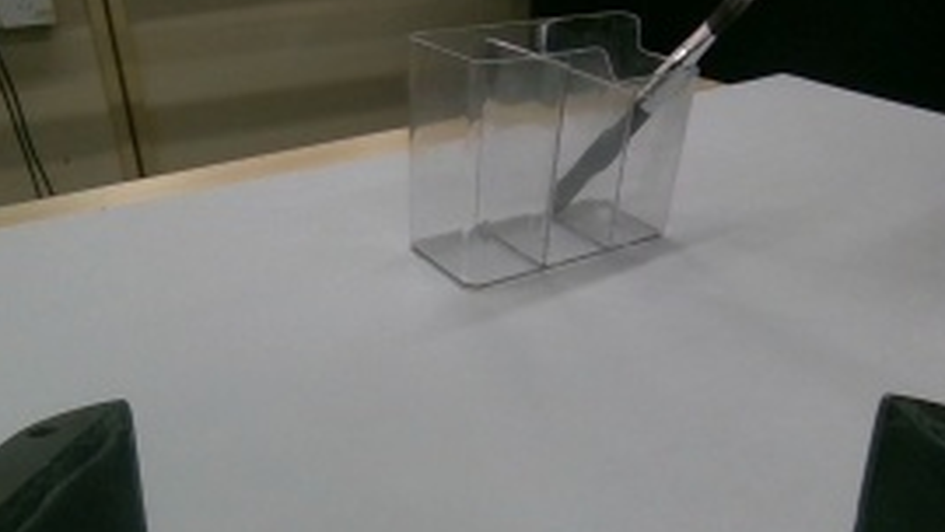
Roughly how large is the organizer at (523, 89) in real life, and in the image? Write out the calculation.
True span ≈ 12.9 cm
Edges: (411, 150), (680, 150)
Apparent span = 680 − 411 = 269 px
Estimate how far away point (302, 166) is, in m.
0.540
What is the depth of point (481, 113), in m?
0.300
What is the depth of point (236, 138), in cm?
153.6
